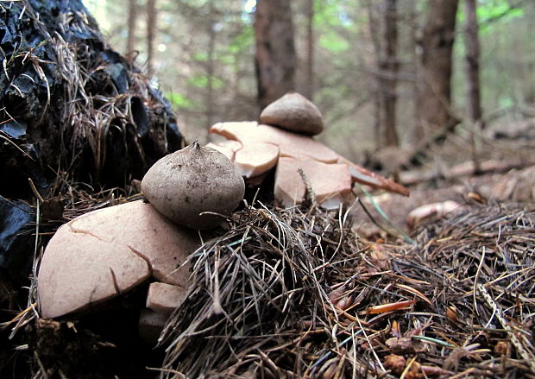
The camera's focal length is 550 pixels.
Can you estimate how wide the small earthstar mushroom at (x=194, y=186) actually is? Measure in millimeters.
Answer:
25 millimeters
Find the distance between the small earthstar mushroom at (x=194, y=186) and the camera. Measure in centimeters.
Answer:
13.2 centimeters
